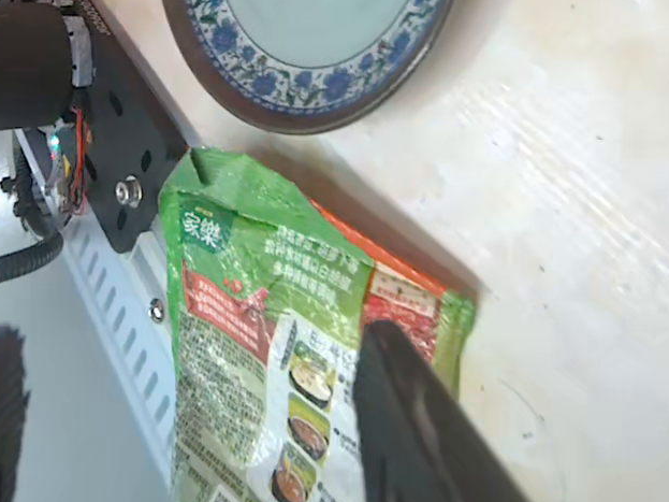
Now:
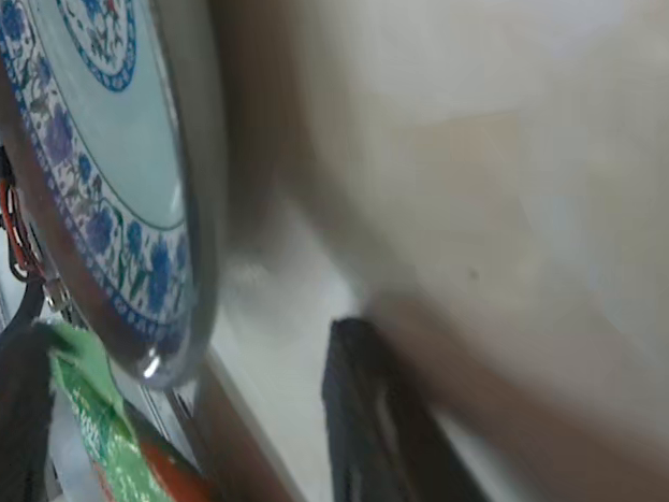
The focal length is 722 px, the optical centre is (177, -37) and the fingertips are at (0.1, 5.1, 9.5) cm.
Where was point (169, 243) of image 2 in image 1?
[349, 67]
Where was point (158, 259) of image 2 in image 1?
[334, 80]
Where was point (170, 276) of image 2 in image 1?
[352, 82]
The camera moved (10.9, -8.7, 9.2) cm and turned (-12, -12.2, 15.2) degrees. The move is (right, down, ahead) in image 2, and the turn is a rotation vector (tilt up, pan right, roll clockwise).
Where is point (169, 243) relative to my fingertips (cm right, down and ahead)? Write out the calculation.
In image 1: (349, 67)
Lens distortion: small
With the camera's turn undone = (349, 67) rotated by (12, 12.2, -15.2) degrees = (524, -156)
Shift in y = -156 - 243 = -399 px
Pixels from centre = -156 - (-37) = -119 px
Depth = (focal length × move down - pixels from centre × move ahead) / shift = (722 × (-8.7) - (-119) × 9.2) / (-399) = (-6281.4 - (-1094.8)) / (-399) = -5186.6 / (-399) = 13.0 cm
Right of the camera ≈ -0.1 cm
Down from the camera ≈ 4.7 cm
From the fingertips = (right, down, depth) - fingertips = (-0.1, 4.7, 13.0) - (0.1, 5.1, 9.5) = (-0.2, -0.4, 3.5) cm
Between the fingers? no
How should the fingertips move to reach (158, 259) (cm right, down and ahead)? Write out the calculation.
In image 1: (334, 80)
Lens distortion: small
With the camera's turn undone = (334, 80) rotated by (12, 12.2, -15.2) degrees = (510, -138)
Shift in y = -138 - 259 = -397 px
Pixels from centre = -138 - (-37) = -101 px
Depth = (focal length × move down - pixels from centre × move ahead) / shift = (722 × (-8.7) - (-101) × 9.2) / (-397) = (-6281.4 - (-929.2)) / (-397) = -5352.2 / (-397) = 13.5 cm
Right of the camera ≈ -0.4 cm
Down from the camera ≈ 5.2 cm
From the fingertips = (right, down, depth) - fingertips = (-0.4, 5.2, 13.5) - (0.1, 5.1, 9.5) = (-0.5, 0.1, 4.0) cm
Between the fingers? no
